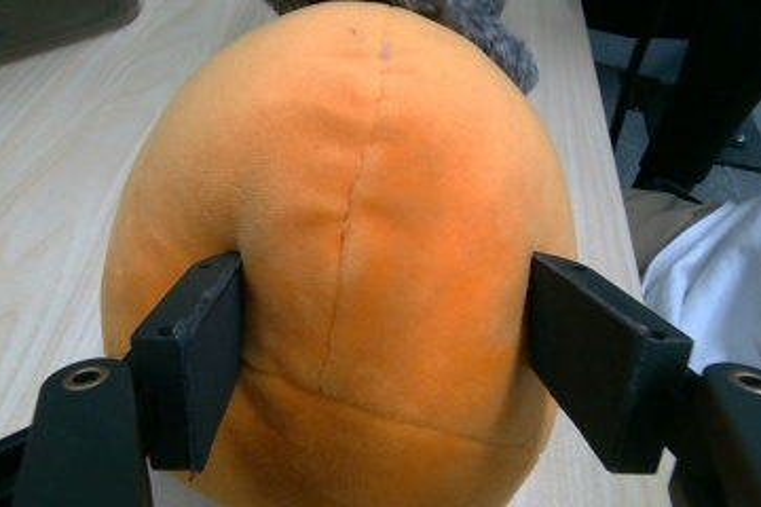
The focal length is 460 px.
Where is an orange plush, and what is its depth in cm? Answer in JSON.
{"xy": [349, 157], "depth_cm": 8.3}
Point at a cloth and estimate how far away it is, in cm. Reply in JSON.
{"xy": [719, 275], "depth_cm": 26.9}
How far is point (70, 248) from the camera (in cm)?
18.2
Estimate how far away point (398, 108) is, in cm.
8.4
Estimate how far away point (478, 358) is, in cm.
8.4
